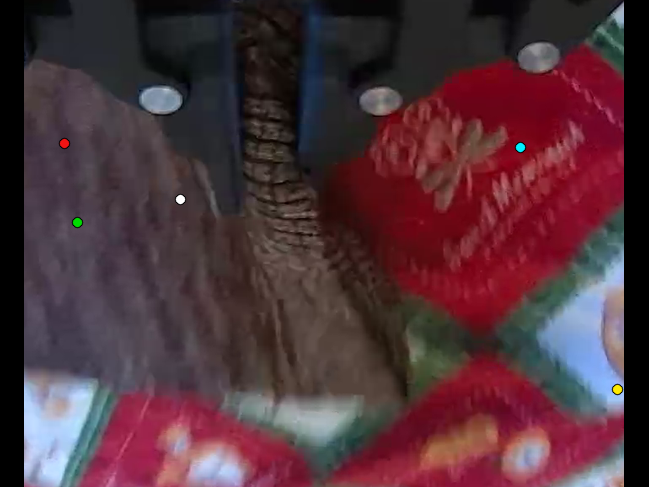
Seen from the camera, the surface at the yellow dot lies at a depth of 5.8 inches.
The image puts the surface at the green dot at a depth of 6.6 inches.
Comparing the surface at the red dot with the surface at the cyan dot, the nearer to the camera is the surface at the cyan dot.
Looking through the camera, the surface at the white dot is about 6.1 inches away.
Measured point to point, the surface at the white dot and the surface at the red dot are 1.8 inches apart.
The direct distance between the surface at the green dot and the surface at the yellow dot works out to 7.6 inches.
